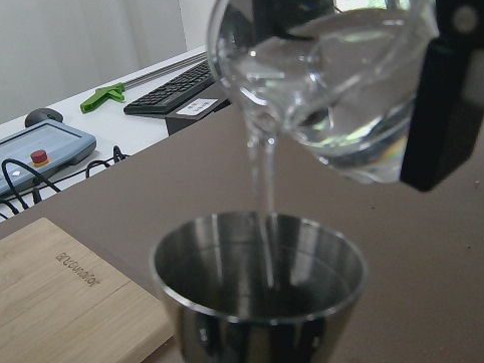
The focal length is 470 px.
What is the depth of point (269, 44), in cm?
17.0
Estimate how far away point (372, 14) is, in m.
0.151
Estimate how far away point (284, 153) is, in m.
0.609
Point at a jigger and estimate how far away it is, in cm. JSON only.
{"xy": [255, 335], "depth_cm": 11.7}
